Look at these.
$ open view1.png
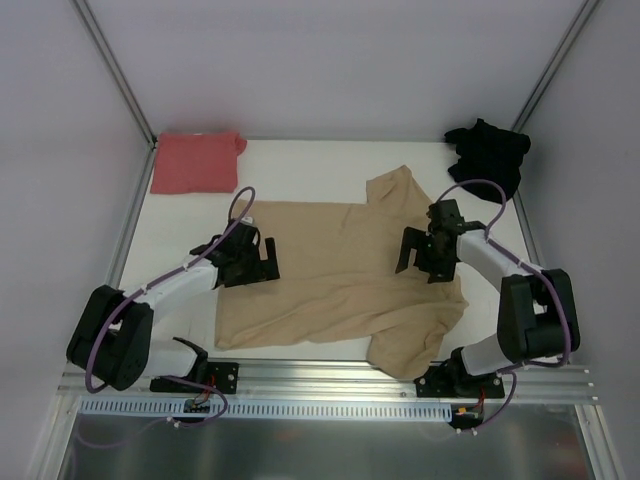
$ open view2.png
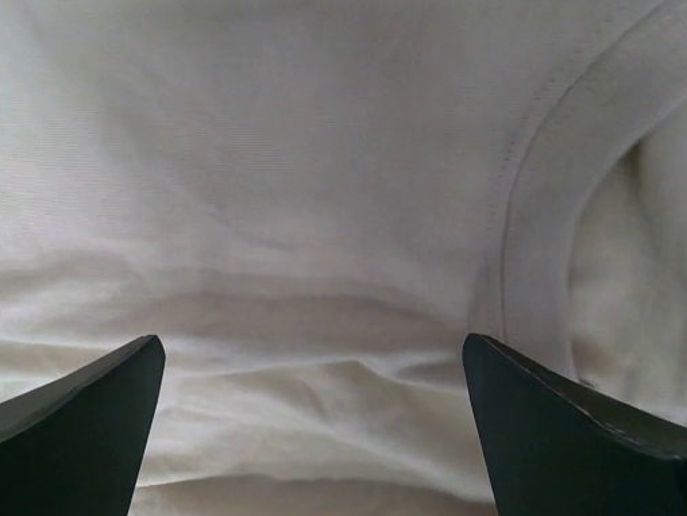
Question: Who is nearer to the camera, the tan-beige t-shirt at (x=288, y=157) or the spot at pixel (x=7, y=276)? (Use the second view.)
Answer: Closer: the tan-beige t-shirt at (x=288, y=157)

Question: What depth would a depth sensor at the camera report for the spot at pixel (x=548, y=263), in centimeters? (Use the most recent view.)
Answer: Around 14cm.

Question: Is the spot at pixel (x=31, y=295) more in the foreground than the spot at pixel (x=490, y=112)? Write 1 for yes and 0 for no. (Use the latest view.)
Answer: 0

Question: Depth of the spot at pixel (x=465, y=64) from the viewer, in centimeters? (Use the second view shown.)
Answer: About 12cm from the camera.

